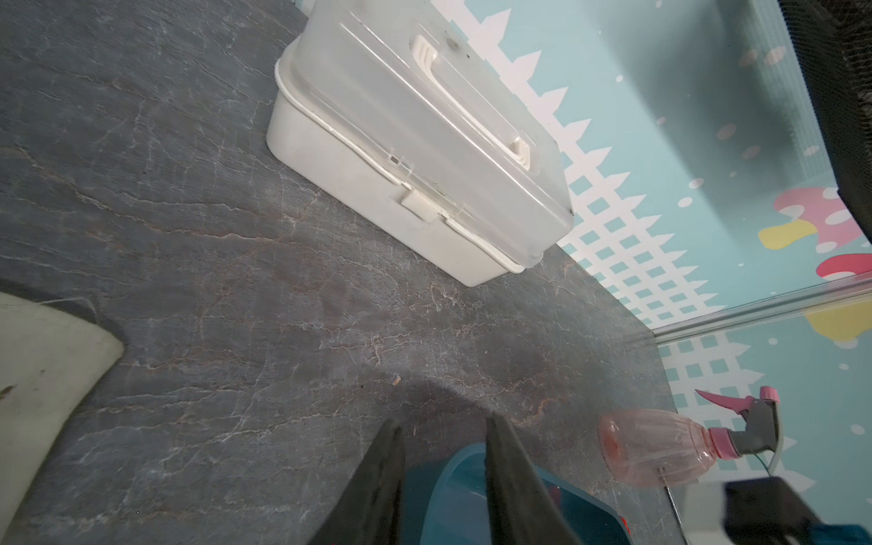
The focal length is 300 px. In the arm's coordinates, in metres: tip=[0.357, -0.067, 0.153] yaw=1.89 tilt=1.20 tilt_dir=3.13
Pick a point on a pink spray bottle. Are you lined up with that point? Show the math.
Pink spray bottle: pixel (658, 449)
Where the gripper would land if lowered straight down: (291, 463)
Offset right in the image ≈ 0.411 m
Offset up in the image ≈ 0.026 m
Image right, in the arm's axes = (cos(yaw), sin(yaw)) = (cos(1.89), sin(1.89)) = (-0.314, 0.949)
Image up, in the arm's axes = (-sin(yaw), cos(yaw)) = (-0.949, -0.314)
Move = offset right × image right + offset up × image up = 0.411 × (-0.314, 0.949) + 0.026 × (-0.949, -0.314) = (-0.154, 0.382) m
Target = tip + move = (0.357, -0.067) + (-0.154, 0.382) = (0.203, 0.315) m
Length of the move = √((-0.154)² + 0.382²) = 0.412 m
Lined up (within 0.02 m)? 0.412 ≥ 0.02, so no
